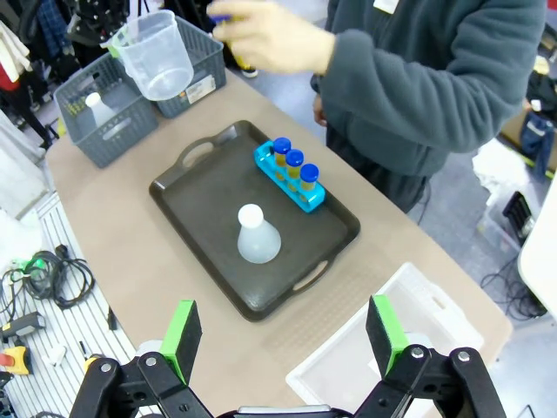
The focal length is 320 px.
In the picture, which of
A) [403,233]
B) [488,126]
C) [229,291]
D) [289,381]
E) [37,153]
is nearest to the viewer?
[488,126]

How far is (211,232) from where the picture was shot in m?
0.637

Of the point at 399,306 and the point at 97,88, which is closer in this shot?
the point at 399,306

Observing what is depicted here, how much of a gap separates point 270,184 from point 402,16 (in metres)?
0.431

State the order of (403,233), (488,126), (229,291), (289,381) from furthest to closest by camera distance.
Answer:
1. (403,233)
2. (229,291)
3. (289,381)
4. (488,126)

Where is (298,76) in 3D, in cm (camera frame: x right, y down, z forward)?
(13.5, -98.5, 209.0)

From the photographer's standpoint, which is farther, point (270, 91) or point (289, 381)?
point (270, 91)

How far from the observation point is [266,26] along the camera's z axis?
30.1cm

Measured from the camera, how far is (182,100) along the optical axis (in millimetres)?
760

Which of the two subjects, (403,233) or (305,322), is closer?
(305,322)

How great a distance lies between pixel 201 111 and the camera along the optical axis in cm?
79.2

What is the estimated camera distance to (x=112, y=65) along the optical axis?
2.641ft

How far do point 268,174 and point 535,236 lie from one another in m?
0.665

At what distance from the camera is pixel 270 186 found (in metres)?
0.674

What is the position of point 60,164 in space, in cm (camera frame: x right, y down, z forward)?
(-63.6, -14.9, 75.9)

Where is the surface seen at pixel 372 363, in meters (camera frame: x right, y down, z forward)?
(0.171, 0.269, 0.515)

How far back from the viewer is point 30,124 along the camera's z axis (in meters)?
1.686

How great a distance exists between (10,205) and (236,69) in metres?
1.845

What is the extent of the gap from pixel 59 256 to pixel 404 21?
3.321 ft

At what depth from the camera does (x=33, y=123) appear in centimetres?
169.0

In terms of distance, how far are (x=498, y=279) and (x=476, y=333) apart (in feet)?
4.113

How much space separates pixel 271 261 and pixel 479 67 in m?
0.494

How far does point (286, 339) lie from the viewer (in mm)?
544
